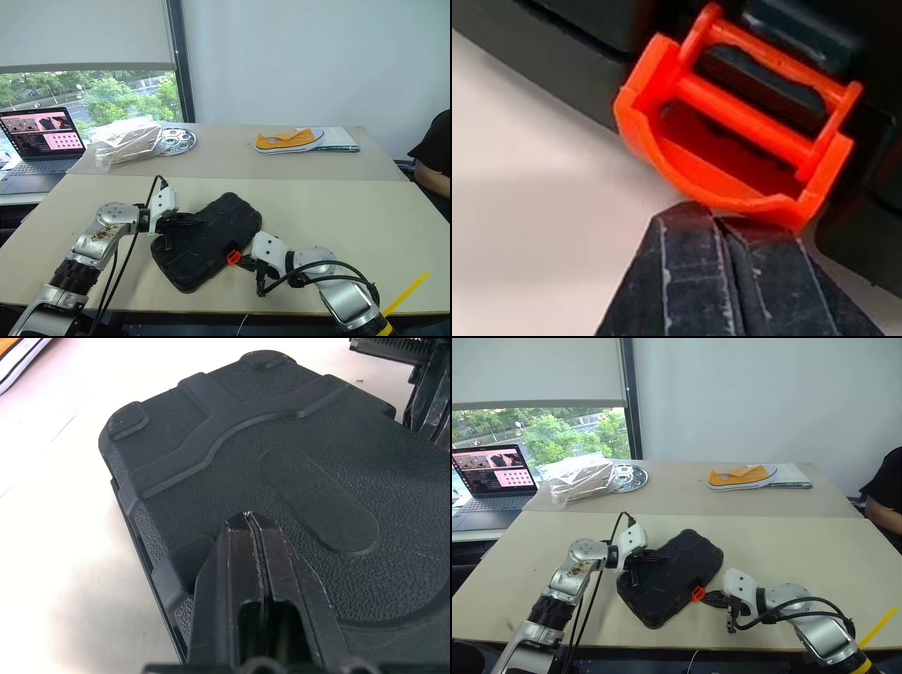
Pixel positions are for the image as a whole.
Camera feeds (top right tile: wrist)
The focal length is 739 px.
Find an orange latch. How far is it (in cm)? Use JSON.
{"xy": [737, 132], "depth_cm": 9.5}
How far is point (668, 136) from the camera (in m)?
0.10
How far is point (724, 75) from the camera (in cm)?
9.6
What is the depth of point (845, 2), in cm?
8.8
